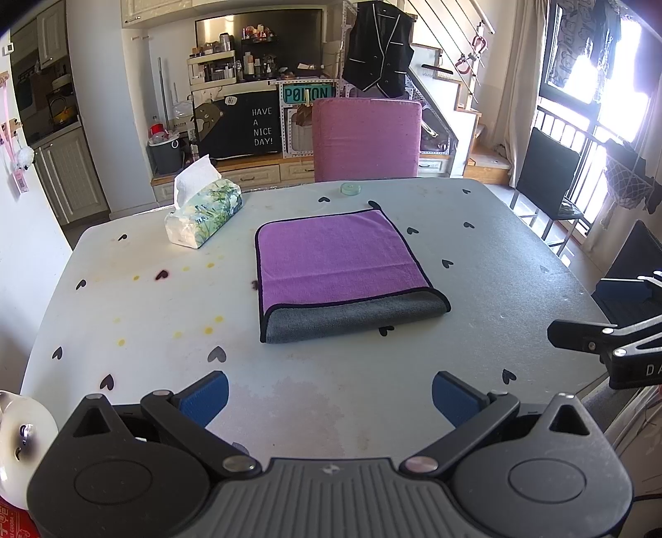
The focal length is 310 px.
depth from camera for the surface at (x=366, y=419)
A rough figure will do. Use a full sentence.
The camera sees the surface at (x=366, y=419) at a depth of 0.37 m.
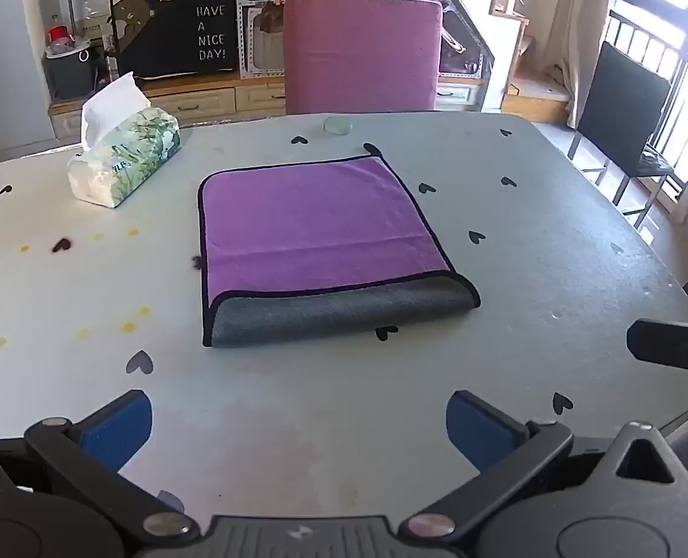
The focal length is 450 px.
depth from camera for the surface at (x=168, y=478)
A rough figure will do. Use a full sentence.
The camera sees the surface at (x=168, y=478) at a depth of 0.33 m.
